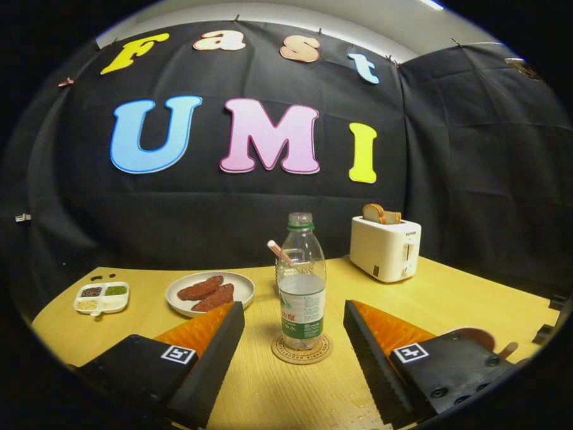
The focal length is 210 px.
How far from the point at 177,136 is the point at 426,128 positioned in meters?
1.14

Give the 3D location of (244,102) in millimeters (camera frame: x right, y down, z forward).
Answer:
(-150, -440, 598)

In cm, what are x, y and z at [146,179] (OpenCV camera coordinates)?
(-42.5, -12.4, 51.7)

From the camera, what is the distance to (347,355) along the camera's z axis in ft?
0.69

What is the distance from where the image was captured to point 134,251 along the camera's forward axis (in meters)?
0.52

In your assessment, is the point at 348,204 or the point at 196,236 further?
the point at 348,204

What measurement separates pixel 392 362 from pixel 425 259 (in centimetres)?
66.8

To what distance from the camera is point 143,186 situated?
0.52 meters

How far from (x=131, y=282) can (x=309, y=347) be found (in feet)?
1.51

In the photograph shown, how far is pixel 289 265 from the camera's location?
0.22 meters

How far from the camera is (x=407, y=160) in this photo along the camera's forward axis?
2.995 ft

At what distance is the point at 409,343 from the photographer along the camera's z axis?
70 mm

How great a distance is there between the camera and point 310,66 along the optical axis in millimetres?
667

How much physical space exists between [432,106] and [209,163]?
3.790 feet

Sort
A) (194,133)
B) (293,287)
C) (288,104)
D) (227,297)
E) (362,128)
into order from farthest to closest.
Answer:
(362,128)
(288,104)
(194,133)
(227,297)
(293,287)

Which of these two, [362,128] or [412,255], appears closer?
[412,255]

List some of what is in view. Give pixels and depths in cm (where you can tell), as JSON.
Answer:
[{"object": "wooden table", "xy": [280, 389]}, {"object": "brown cup", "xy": [479, 337]}, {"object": "straw", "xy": [280, 251]}, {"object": "round cork coaster", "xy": [302, 355], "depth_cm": 21.7}, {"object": "small divided dish", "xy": [102, 298]}, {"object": "clear plastic bottle", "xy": [302, 282]}]

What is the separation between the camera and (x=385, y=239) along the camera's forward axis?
1.473 ft
